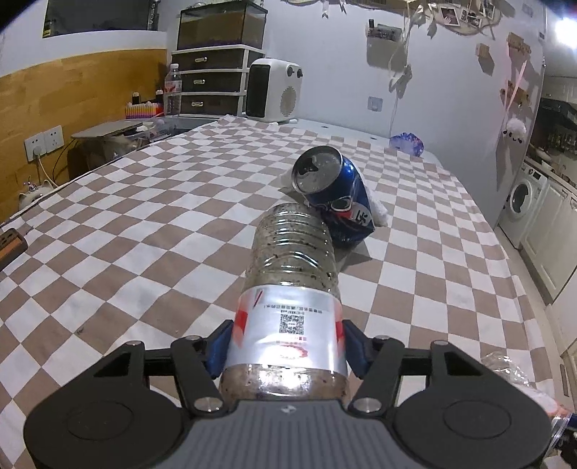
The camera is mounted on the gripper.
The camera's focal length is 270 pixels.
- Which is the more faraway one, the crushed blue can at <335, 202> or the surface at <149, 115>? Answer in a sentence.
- The surface at <149, 115> is further.
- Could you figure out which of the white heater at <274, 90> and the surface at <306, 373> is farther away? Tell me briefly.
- Farther: the white heater at <274, 90>
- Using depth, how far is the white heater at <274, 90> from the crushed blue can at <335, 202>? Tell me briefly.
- ~26.4 inches
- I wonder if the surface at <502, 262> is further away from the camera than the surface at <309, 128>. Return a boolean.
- False
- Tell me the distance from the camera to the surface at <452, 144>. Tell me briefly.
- Roughly 32.7 inches.
